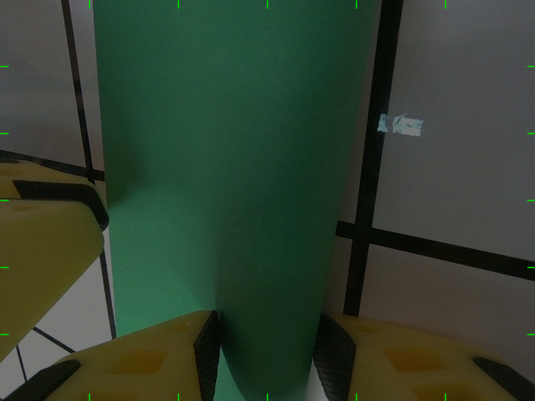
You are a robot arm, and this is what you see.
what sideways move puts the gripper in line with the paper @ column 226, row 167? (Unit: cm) left: 1.2 centimetres
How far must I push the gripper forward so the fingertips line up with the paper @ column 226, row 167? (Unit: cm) 0.9 centimetres
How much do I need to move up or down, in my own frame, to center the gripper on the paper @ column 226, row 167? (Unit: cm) up: 4.4 centimetres
